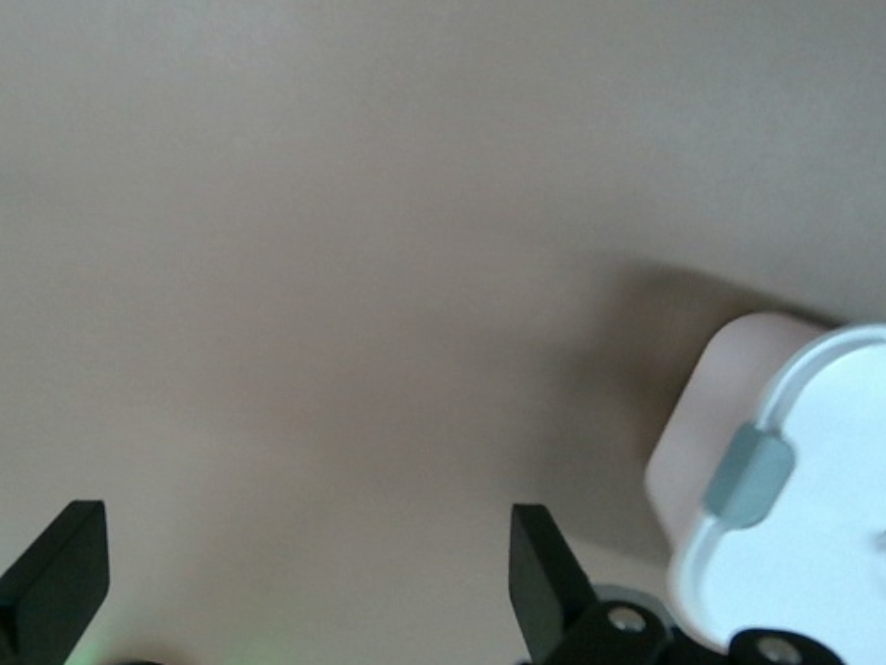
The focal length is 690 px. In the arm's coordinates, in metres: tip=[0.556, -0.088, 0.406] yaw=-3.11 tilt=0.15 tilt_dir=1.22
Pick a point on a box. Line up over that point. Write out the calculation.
Box: pixel (823, 506)
Going straight down, the gripper lands at: (364, 246)
Gap right in the picture ≈ 0.293 m
Gap up in the picture ≈ -0.144 m
Picture right, in the arm's axes = (cos(yaw), sin(yaw)) = (cos(-3.11), sin(-3.11)) = (-1.000, -0.032)
Picture up, in the arm's axes = (-sin(yaw), cos(yaw)) = (0.032, -1.000)
Move = gap right × picture right + gap up × picture up = 0.293 × (-1.000, -0.032) + (-0.144) × (0.032, -1.000) = (-0.298, 0.135) m
New position = tip + move = (0.556, -0.088) + (-0.298, 0.135) = (0.258, 0.047) m
Length of the move = √((-0.298)² + 0.135²) = 0.327 m
Already lined up (within 0.02 m)? 0.327 ≥ 0.02, so no
